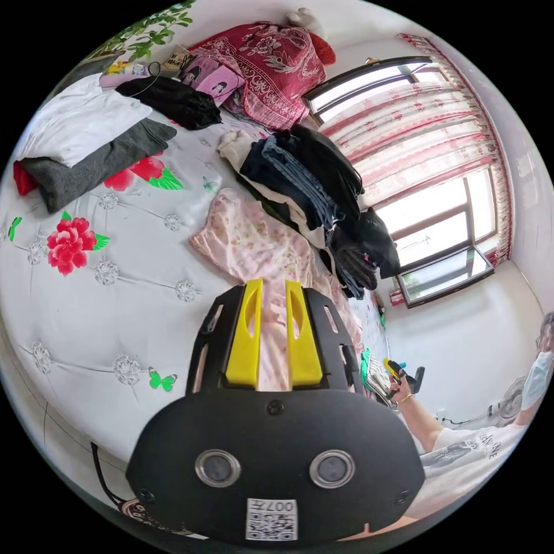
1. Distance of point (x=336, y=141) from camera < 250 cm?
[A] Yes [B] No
A
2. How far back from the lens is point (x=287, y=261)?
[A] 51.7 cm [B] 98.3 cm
A
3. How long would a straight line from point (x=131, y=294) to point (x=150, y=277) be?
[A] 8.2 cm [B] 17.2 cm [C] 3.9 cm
C
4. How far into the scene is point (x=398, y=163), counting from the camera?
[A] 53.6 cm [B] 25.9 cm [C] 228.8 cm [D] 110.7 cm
D
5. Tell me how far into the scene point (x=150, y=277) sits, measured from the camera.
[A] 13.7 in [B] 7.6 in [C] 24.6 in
B
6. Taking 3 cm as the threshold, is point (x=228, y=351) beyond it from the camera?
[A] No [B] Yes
B
